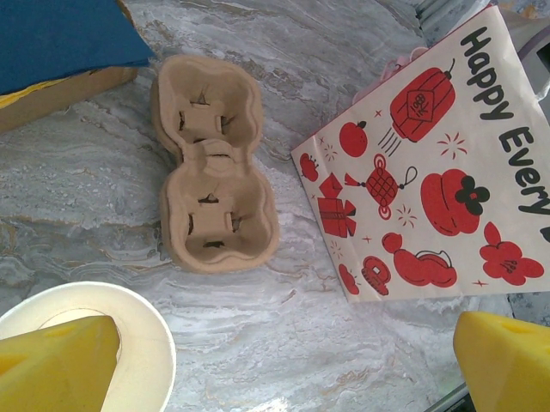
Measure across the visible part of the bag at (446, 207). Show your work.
Actual span ≈ 20.1 cm
Endpoints: (393, 75), (481, 294)
Apparent span = √((481 - 393)² + (294 - 75)²) = 236 px
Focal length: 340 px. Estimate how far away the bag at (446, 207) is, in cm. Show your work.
Distance from the camera = focal length · actual span / apparent span = 340 · 20.1 / 236 = 29.0 cm
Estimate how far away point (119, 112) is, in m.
0.343
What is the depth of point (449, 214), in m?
0.282
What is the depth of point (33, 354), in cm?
6.9
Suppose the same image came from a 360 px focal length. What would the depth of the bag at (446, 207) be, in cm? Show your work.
Distance from the camera = focal length · actual span / apparent span = 360 · 20.1 / 236 = 30.7 cm
